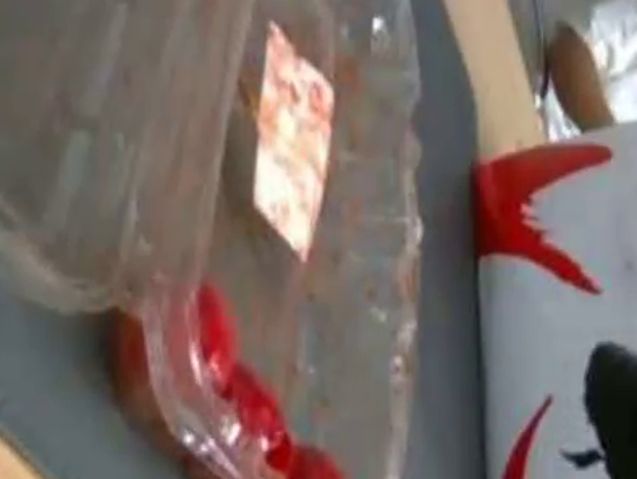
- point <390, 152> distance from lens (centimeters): 27
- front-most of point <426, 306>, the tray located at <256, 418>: tray located at <256, 418>
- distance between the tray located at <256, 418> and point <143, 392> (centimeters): 3
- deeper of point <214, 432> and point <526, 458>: point <526, 458>
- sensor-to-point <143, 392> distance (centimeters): 17
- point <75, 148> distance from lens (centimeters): 16
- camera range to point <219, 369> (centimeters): 15
